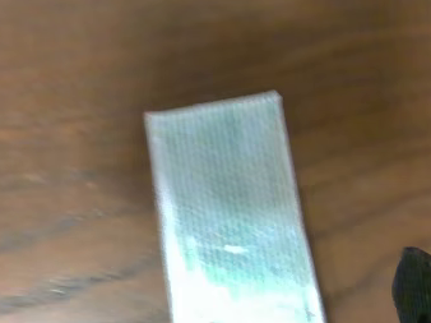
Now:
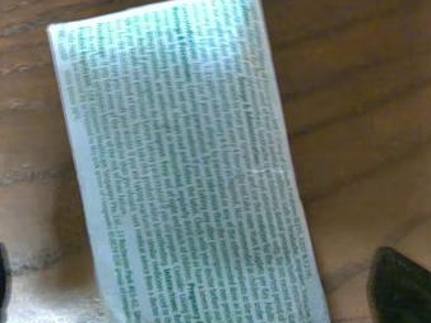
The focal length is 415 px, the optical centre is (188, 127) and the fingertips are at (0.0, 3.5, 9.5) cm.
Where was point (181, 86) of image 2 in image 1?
[226, 156]
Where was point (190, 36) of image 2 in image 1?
[233, 123]
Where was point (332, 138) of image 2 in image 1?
[329, 195]
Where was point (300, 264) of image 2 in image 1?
[302, 273]
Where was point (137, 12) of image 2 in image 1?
[201, 107]
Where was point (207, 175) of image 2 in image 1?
[243, 213]
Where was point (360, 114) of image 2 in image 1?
[349, 179]
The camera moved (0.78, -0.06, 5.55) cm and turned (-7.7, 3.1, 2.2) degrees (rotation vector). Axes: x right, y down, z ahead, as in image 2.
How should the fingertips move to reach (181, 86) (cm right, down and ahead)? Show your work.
In image 1: (226, 156)
Lens distortion: small
Corrected for the turn = (226, 156) rotated by (7.7, -3.1, -2.2) degrees = (203, 99)
Parallax in x = 203 - 181 = 22 px
Pixels from centre = 203 - 188 = 15 px
Depth = (focal length × move right - pixels from centre × move ahead) / parallax = (415 × 0.78 - 15 × 5.55) / 22 = (323.7 - 83.25) / 22 = 240.45 / 22 = 10.9 cm
Right of the camera = (x - centre x) × depth / focal length = (181 - 188) × 10.9 / 415 = -0.2 cm
Down from the camera = (y - centre y) × depth / focal length = (86 - 127) × 10.9 / 415 = -1.1 cm
From the fingertips = (right, down, depth) - fingertips = (-0.2, -1.1, 10.9) - (0.0, 3.5, 9.5) = (-0.2, -4.6, 1.4) cm
Would the fingertips close on that exact spot? no
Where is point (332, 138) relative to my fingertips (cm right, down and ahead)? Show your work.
In image 1: (329, 195)
Lens distortion: small
Corrected for the turn = (329, 195) rotated by (7.7, -3.1, -2.2) degrees = (304, 133)
Parallax in x = 304 - 332 = -28 px
Pixels from centre = 304 - 188 = 116 px
Depth = (focal length × move right - pixels from centre × move ahead) / parallax = (415 × 0.78 - 116 × 5.55) / (-28) = (323.7 - 643.8) / (-28) = -320.1 / (-28) = 11.4 cm
Right of the camera = (x - centre x) × depth / focal length = (332 - 188) × 11.4 / 415 = 4.0 cm
Down from the camera = (y - centre y) × depth / focal length = (138 - 127) × 11.4 / 415 = 0.3 cm
From the fingertips = (right, down, depth) - fingertips = (4.0, 0.3, 11.4) - (0.0, 3.5, 9.5) = (4.0, -3.2, 1.9) cm
Would the fingertips close on that exact spot? no
